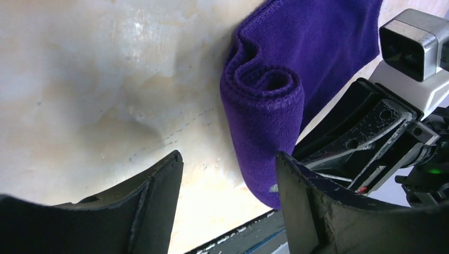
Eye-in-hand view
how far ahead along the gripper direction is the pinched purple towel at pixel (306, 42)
10.0 cm
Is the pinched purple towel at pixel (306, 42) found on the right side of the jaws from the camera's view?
yes
